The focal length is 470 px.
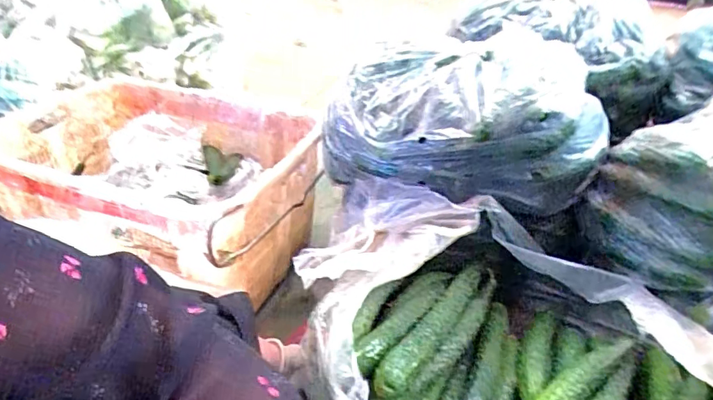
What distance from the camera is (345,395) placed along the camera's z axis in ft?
1.666

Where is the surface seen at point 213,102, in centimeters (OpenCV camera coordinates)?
(-34.6, -23.6, 113.4)

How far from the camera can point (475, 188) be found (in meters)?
0.779

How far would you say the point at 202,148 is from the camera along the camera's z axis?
1.131 meters

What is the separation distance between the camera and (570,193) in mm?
812

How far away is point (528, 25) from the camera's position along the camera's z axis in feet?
3.449

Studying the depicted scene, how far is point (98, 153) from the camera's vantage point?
3.891 feet

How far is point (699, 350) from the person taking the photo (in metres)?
0.550

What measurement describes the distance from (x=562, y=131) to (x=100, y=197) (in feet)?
2.535

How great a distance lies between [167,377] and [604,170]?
0.795 meters

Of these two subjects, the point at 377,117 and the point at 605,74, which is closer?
the point at 377,117

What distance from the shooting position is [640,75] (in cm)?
100.5

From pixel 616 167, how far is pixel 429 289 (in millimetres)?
396

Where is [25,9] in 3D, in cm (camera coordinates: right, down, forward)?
(-97.1, -55.8, 137.5)

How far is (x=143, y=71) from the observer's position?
1461 mm

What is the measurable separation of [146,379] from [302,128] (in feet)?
2.726

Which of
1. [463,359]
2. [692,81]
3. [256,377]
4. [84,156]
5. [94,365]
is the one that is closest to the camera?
[94,365]

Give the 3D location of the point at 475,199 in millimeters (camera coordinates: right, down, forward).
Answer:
(197, -1, 778)

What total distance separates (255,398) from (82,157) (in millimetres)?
1155

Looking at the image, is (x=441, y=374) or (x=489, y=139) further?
(x=489, y=139)

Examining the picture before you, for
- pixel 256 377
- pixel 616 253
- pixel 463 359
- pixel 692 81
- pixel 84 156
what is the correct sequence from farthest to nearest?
pixel 84 156 > pixel 692 81 > pixel 616 253 > pixel 463 359 > pixel 256 377

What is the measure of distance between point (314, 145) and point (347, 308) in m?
0.463

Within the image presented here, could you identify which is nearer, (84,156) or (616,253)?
(616,253)
